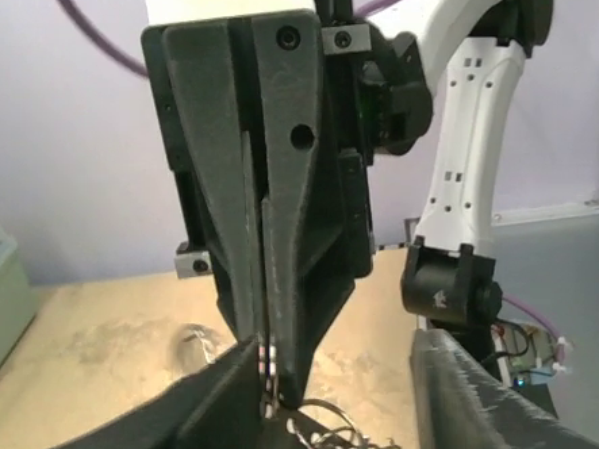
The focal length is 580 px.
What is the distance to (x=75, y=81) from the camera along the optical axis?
809 mm

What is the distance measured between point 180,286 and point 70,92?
0.968 ft

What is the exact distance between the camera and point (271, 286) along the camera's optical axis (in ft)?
0.53

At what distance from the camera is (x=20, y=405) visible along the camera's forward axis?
704 mm

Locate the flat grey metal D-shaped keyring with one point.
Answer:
(331,434)

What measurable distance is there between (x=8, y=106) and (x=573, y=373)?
30.91 inches

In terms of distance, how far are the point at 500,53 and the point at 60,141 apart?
620 millimetres

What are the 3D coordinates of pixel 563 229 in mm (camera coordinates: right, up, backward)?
(364, -6, -761)

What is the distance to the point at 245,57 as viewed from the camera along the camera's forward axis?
194 mm

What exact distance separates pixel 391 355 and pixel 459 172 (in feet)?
0.76

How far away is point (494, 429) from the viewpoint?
80mm

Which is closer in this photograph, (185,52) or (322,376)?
(185,52)

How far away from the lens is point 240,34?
7.68 inches

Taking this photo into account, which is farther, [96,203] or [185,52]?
[96,203]

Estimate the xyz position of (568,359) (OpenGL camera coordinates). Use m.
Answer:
(0.277, -0.139, -0.563)

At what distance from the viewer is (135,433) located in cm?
8.3

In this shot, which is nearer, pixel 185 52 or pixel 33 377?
pixel 185 52

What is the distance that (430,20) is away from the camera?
40.1 centimetres
